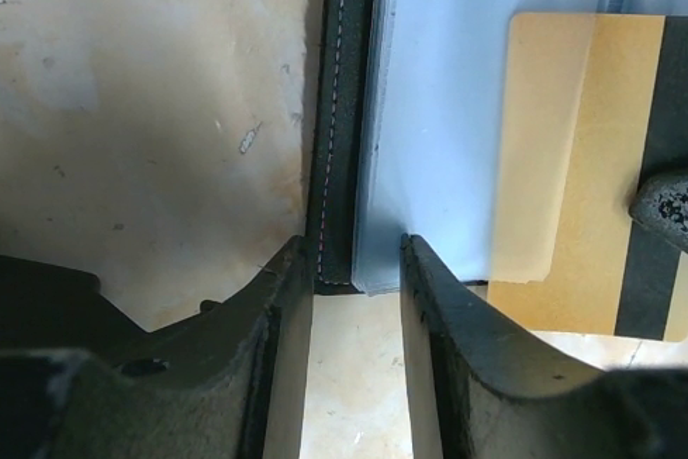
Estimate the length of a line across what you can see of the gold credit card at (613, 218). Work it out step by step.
Real size ~ 8.4 cm
Edges: (603, 334), (632, 14)
Size in pixels = sqrt((632 - 603)**2 + (334 - 14)**2) = 321 px
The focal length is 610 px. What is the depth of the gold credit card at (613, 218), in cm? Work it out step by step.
Distance from the camera = focal length * real size / size in pixels = 610 * 8.4 / 321 = 16.0 cm
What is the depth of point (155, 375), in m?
0.068
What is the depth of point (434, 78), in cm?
14.1
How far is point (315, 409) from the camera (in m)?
0.167
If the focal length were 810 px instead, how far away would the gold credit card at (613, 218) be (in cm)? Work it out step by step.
Distance from the camera = focal length * real size / size in pixels = 810 * 8.4 / 321 = 21.2 cm
